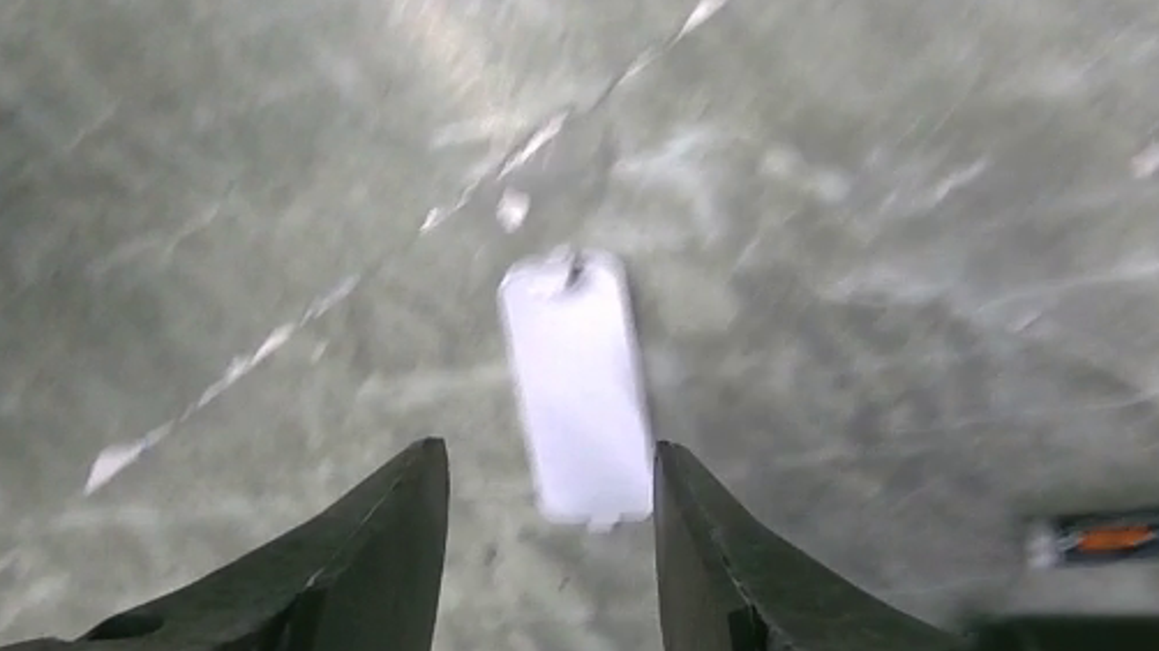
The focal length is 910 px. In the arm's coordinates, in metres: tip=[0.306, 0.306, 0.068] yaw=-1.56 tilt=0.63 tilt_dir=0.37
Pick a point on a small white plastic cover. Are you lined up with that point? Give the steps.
Small white plastic cover: pixel (564, 303)
Where the gripper would land if it went straight down: (618, 366)
Gap right in the image ~ -0.012 m
Gap up in the image ~ 0.014 m
Image right, in the arm's axes = (cos(yaw), sin(yaw)) = (cos(-1.56), sin(-1.56)) = (0.011, -1.000)
Image up, in the arm's axes = (-sin(yaw), cos(yaw)) = (1.000, 0.011)
Move = gap right * image right + gap up * image up = -0.012 * (0.011, -1.000) + 0.014 * (1.000, 0.011) = (0.014, 0.012) m
New position = tip + move = (0.306, 0.306) + (0.014, 0.012) = (0.320, 0.318) m
Length of the move = sqrt(0.014**2 + 0.012**2) = 0.018 m
Lined up (within 0.02 m)? 0.018 < 0.02, so yes
